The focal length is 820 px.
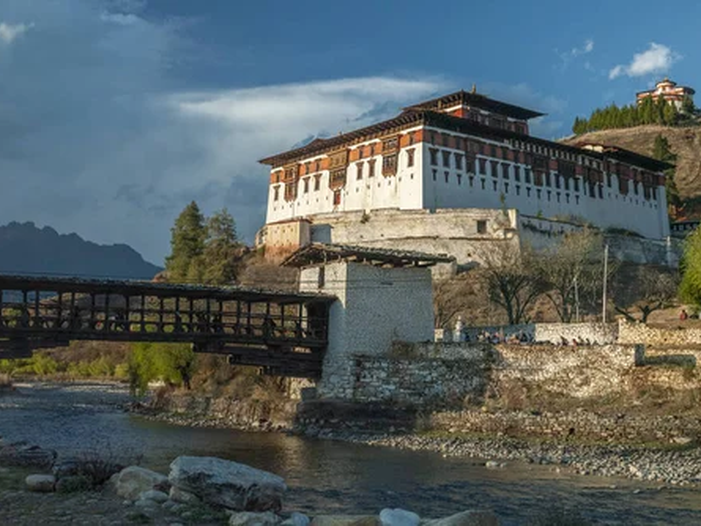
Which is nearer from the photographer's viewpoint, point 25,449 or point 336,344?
point 25,449

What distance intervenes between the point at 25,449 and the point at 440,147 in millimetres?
57341

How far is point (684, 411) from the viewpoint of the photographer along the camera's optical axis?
1191 inches

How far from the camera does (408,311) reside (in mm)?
42086

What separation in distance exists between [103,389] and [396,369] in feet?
127

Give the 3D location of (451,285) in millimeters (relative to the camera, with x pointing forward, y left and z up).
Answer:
(64891, -8004, -1810)

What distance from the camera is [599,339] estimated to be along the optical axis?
41.3 meters

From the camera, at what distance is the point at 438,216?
70.4 meters

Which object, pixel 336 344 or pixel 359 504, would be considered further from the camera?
pixel 336 344

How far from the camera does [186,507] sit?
1481 cm

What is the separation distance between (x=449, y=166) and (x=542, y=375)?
40238 millimetres

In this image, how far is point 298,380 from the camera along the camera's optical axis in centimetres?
4207

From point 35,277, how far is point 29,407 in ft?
71.5

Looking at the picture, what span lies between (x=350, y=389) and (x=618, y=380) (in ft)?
41.4

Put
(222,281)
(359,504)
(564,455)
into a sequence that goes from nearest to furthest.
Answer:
1. (359,504)
2. (564,455)
3. (222,281)

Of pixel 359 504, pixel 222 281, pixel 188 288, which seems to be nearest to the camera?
pixel 359 504

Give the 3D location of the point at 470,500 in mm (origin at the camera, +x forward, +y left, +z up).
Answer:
(20818, -3050, -6037)

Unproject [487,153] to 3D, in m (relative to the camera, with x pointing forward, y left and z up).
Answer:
(78.19, -13.12, 10.48)

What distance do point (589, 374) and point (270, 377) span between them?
59.6 feet

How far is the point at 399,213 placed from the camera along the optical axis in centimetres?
7201

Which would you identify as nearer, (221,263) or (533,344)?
(533,344)

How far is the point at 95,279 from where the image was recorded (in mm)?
33121

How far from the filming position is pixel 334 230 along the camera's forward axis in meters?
74.7
